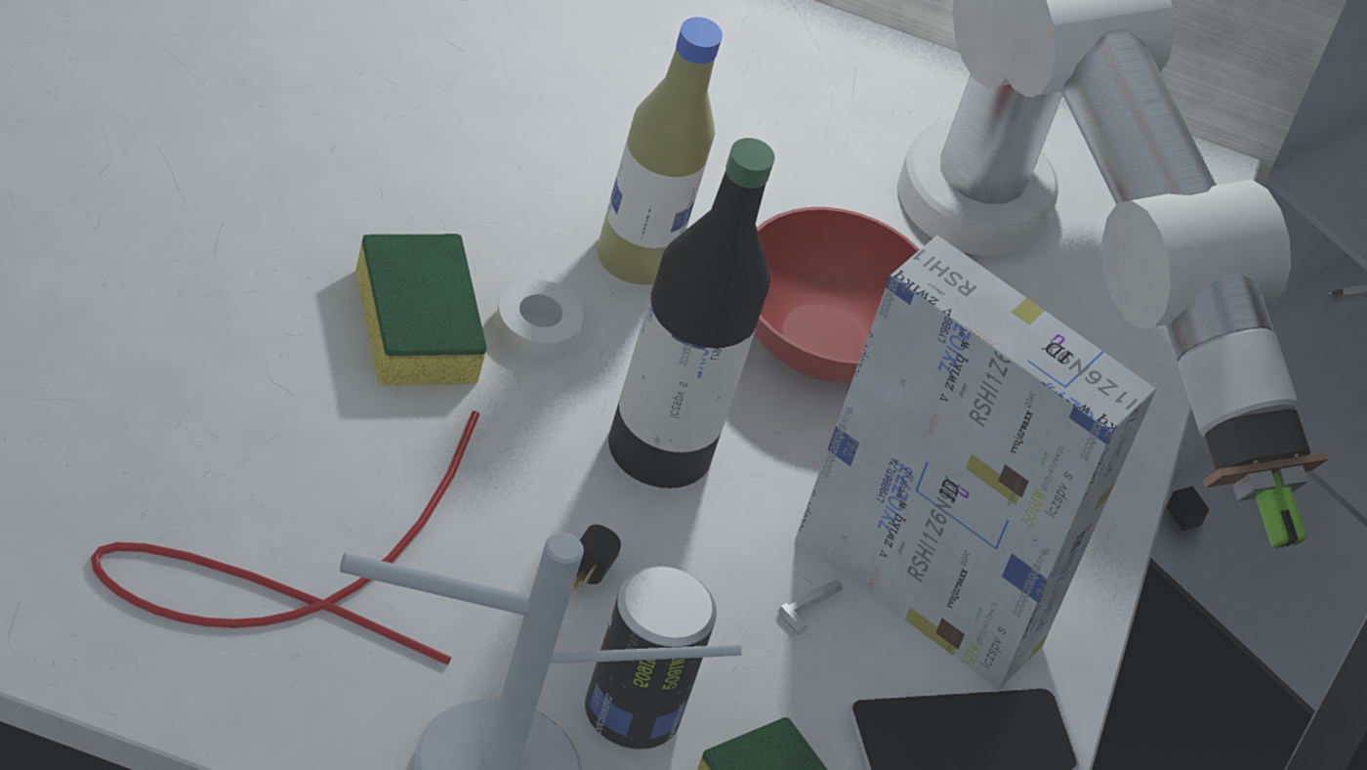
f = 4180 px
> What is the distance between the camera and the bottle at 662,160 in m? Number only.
2.98
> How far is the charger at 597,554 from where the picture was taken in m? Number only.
2.86
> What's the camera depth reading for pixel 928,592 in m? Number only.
2.89
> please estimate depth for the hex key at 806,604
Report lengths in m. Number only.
2.90
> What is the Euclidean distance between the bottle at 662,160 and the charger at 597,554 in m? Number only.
0.31
